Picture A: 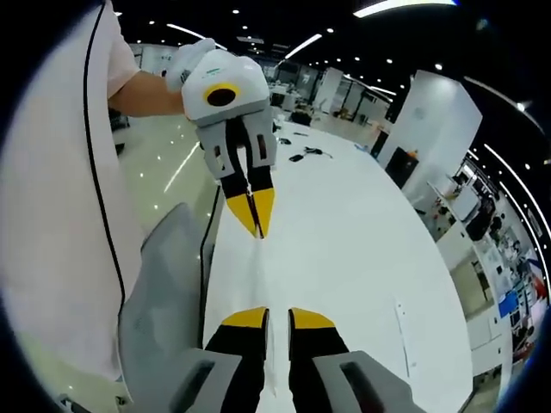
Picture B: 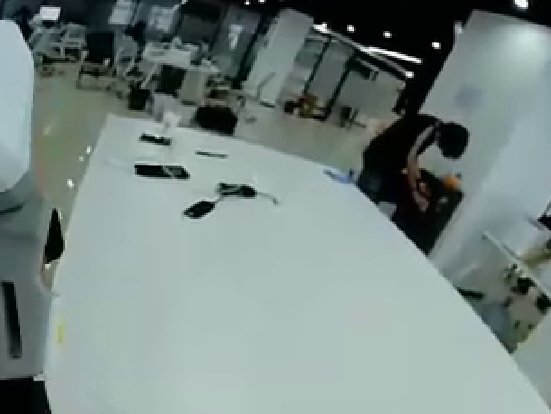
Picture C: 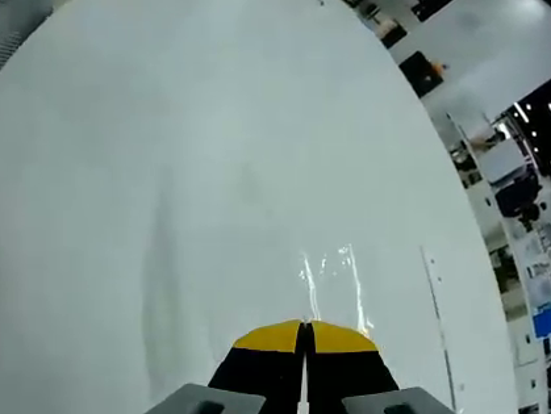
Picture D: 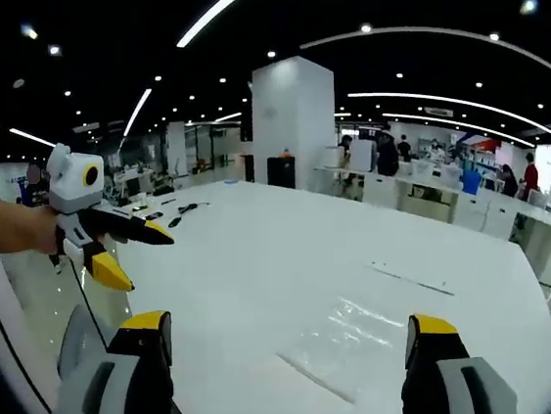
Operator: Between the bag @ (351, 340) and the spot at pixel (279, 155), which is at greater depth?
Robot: The spot at pixel (279, 155).
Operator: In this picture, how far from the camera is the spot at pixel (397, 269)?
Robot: 1.6 feet.
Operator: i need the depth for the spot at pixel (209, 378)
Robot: 0.8 feet.
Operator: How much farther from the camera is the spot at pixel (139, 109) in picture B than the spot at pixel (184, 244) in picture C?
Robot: 16.1 feet.
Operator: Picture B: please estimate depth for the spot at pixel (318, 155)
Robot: 17.8 feet.
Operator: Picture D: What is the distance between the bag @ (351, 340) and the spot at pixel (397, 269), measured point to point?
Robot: 1.0 feet.
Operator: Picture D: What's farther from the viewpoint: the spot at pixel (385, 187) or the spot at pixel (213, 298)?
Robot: The spot at pixel (385, 187).
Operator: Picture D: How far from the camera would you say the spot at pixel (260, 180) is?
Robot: 11.9 feet.
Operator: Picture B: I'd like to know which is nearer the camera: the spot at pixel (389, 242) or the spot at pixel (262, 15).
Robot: The spot at pixel (389, 242).
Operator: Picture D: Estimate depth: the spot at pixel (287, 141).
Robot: 10.1 feet.
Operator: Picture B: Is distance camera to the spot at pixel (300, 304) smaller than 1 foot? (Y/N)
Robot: N.
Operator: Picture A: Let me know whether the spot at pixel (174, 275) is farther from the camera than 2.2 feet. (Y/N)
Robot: N.
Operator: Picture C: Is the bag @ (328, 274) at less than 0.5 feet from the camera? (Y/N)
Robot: N.
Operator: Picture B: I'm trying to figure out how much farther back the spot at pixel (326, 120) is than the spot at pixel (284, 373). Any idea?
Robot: 21.4 feet.
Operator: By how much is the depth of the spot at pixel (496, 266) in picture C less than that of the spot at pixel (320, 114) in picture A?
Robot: 6.3 feet.
